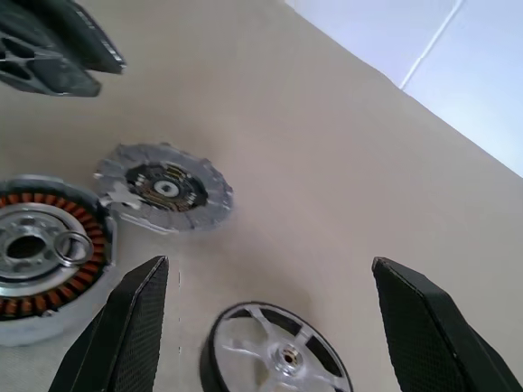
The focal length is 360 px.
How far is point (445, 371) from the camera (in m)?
0.068
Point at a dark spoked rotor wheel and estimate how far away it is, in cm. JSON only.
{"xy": [300, 361], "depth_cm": 18.7}
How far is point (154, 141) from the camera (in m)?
0.303
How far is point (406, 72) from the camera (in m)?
0.567
